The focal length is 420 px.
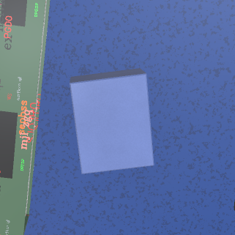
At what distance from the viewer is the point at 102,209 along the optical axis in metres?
0.29

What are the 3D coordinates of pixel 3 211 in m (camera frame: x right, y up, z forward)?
(-0.070, -0.058, 0.252)

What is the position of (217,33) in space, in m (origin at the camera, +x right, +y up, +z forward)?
(0.063, 0.053, 0.271)

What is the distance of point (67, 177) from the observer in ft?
0.93

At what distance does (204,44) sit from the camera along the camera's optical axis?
27.1 cm

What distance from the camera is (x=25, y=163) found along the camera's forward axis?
9.68 inches

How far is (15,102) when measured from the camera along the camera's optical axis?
237 mm

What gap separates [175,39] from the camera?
269 millimetres

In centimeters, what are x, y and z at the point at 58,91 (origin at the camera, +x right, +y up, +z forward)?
(-3.9, 1.7, 27.0)

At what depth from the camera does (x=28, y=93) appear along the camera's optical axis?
237 millimetres

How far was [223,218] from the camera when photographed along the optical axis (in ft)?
0.98

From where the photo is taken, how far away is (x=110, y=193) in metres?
0.29
